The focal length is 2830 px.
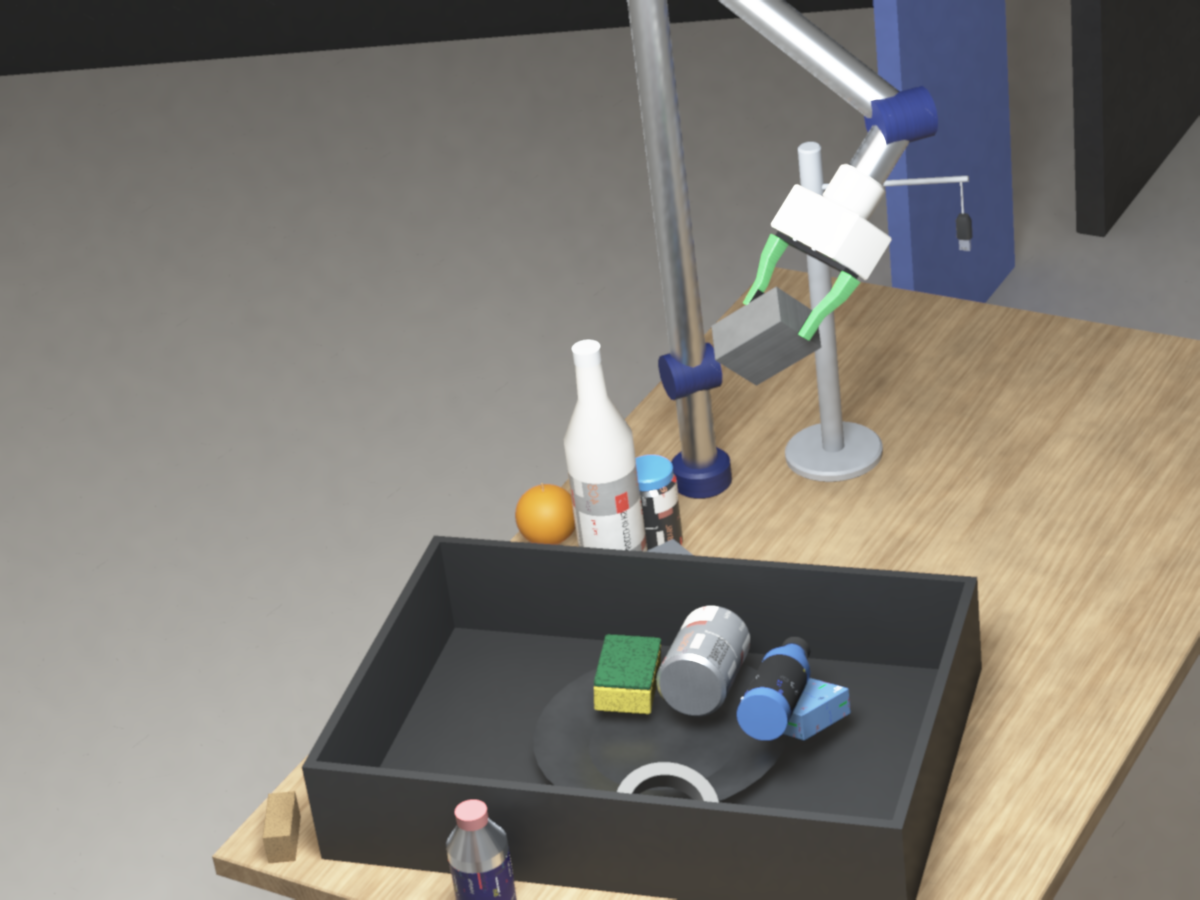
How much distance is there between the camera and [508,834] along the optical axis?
9.053ft

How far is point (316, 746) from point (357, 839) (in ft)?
0.335

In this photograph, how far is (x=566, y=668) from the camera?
307.0 centimetres

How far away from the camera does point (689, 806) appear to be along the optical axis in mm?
2673

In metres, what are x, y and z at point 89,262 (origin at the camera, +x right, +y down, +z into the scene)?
(-0.980, -0.360, 5.442)

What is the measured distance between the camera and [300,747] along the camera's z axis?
410.1 centimetres

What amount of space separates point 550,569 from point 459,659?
0.479ft

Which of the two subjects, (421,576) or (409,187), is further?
(409,187)

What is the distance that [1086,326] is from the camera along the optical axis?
354.8cm

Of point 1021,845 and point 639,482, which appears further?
point 639,482

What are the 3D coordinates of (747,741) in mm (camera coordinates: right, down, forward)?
(152, 300, 2918)

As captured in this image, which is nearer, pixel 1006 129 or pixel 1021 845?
pixel 1021 845

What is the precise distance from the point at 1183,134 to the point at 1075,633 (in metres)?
2.539

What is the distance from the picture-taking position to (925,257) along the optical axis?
465.3 cm

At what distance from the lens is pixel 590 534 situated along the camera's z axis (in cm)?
314.4

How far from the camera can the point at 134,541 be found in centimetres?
460.6

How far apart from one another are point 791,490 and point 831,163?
2.219m
